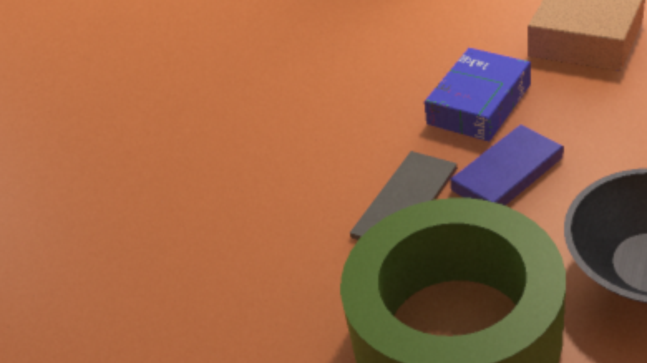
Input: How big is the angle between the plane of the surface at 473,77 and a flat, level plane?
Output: 0 deg
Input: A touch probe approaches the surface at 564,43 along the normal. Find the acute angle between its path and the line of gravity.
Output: 90 deg
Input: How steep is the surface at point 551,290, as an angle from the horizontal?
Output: 0 deg
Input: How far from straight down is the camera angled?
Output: 48 deg
